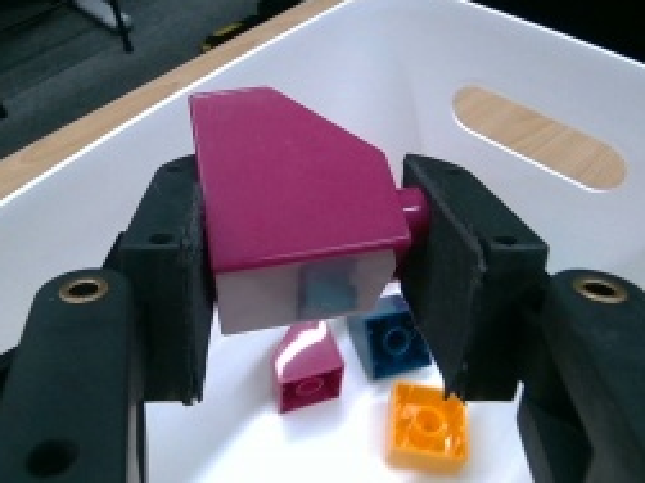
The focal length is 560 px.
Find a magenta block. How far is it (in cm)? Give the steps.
Position in the image: (307, 360)
Opposite edges: (274, 371), (342, 359)
Span in pixels = sqrt((342 - 274)^2 + (371 - 359)^2) = 69 px
Actual span: about 3.1 cm
Distance from the camera = focal length * actual span / span in pixels = 560 * 3.1 / 69 = 25.2 cm
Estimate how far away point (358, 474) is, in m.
0.25
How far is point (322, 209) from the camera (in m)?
0.10
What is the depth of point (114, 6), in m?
1.65
